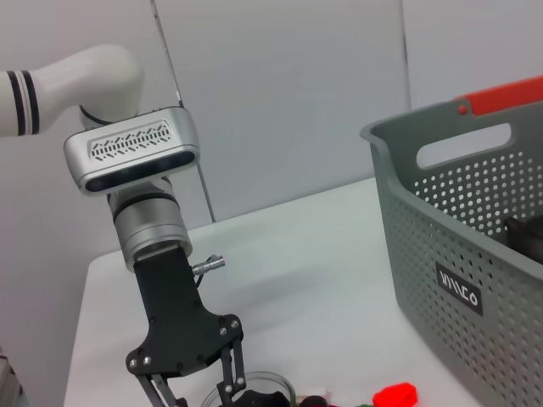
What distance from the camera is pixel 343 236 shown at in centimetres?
75.1

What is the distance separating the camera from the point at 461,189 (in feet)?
1.850

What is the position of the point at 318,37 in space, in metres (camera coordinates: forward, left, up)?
(0.841, -0.068, 0.273)

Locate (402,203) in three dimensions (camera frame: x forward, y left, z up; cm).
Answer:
(42.0, -10.3, 0.2)

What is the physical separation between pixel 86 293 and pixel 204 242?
0.192 metres

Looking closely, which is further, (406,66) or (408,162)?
(406,66)

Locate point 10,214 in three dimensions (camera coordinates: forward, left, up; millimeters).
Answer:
(834, 428, -15)

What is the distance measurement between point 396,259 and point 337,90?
454 millimetres

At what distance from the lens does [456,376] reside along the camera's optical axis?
0.436 m

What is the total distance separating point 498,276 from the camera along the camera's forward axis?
12.91 inches

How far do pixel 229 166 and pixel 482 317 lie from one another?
1.935 ft

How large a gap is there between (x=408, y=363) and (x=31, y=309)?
2.260 feet

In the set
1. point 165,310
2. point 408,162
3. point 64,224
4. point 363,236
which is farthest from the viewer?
point 64,224

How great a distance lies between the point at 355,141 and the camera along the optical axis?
91.8 centimetres

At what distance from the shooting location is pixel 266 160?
0.898m

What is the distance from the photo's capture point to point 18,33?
75.4cm

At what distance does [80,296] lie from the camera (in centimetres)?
90.4

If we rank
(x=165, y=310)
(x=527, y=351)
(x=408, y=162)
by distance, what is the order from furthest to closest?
(x=408, y=162) → (x=165, y=310) → (x=527, y=351)

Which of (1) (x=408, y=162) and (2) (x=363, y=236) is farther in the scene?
(2) (x=363, y=236)

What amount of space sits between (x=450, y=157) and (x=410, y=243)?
0.547 m

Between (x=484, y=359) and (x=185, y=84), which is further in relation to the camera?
(x=185, y=84)

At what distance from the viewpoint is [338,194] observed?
907 mm

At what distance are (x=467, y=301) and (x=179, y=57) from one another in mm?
603
